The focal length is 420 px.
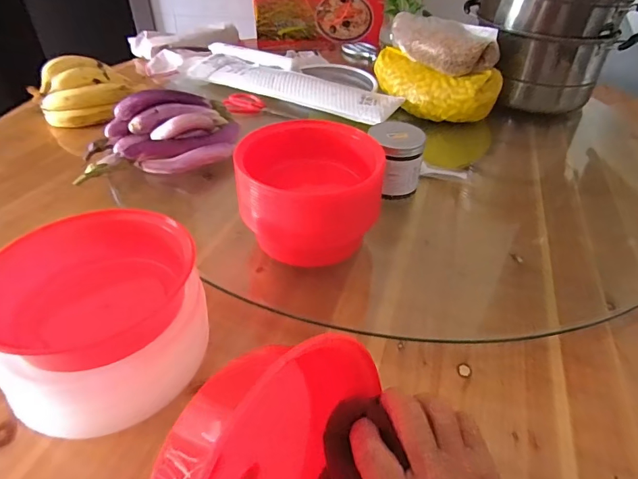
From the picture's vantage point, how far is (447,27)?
74.9cm

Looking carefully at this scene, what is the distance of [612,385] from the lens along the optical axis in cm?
42.5

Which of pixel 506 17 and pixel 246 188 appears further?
pixel 506 17

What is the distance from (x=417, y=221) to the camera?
0.631 m

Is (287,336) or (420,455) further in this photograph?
(287,336)

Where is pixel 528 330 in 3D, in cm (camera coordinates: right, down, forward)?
(24.4, 10.5, 47.9)

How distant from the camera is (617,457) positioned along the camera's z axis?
14.71 inches

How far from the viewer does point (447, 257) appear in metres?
0.567

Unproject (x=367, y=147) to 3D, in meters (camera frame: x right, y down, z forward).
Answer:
(0.059, -0.111, 0.503)

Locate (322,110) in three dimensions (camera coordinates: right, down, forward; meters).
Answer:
(0.008, -0.253, 0.820)

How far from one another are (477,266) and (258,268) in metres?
0.289

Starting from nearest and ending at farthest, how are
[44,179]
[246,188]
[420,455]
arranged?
[420,455] → [246,188] → [44,179]

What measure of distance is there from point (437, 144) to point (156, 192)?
0.525m

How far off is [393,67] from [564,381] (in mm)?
660

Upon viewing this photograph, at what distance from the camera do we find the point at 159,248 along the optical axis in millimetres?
445

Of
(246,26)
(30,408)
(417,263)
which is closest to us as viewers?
(30,408)

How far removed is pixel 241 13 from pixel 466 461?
169.5 centimetres

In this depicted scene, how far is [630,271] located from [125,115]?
77.3cm

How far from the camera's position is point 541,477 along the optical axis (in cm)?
36.3

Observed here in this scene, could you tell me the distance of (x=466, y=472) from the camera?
25.7 cm

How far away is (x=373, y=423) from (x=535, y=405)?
0.223m

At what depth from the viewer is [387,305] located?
51.0 centimetres

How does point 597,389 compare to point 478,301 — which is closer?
point 597,389
